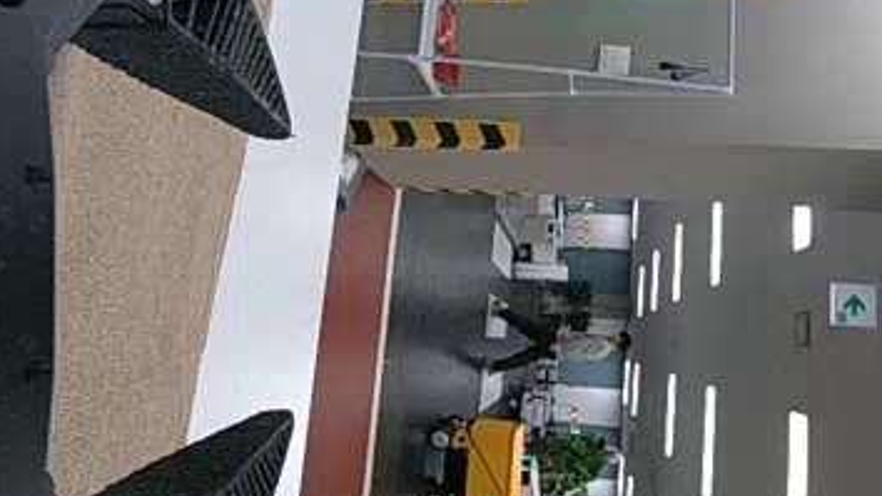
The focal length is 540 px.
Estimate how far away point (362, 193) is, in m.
2.76
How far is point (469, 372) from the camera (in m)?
5.85
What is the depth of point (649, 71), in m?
2.16
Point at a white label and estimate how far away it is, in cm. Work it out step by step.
Position in the image: (855, 297)
Edge pixels: (830, 305), (878, 305)
Apparent size = 878 - 830 = 48 px
True size ~ 23.4 cm
Depth = focal length * true size / apparent size = 540 * 23.4 / 48 = 263.2 cm
